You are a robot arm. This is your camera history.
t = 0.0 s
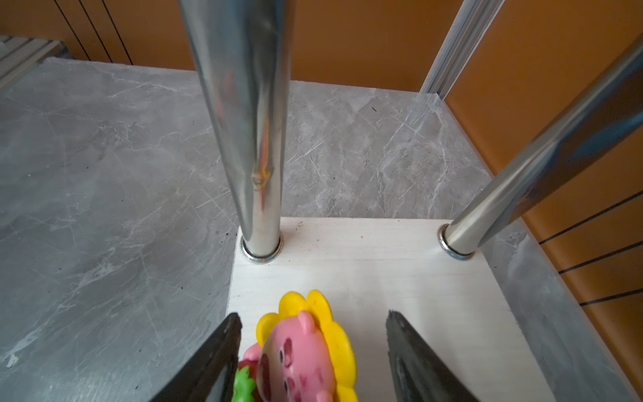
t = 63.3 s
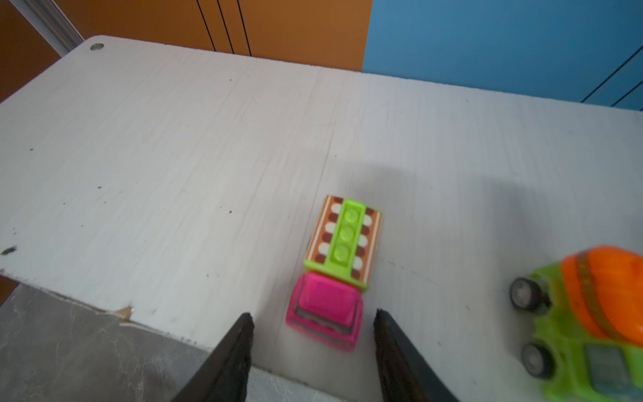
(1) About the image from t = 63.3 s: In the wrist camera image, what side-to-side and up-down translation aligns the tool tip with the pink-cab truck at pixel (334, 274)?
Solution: Approximately 0.8 cm to the right and 2.9 cm up.
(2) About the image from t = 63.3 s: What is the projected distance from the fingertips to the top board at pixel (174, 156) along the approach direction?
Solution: Approximately 8.3 cm.
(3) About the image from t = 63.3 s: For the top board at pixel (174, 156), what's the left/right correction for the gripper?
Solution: Close to 9.0 cm to the left.
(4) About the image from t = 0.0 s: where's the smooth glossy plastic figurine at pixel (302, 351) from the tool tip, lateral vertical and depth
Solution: 0.3 cm to the left, 0.2 cm down and 0.9 cm back, gripper frame.
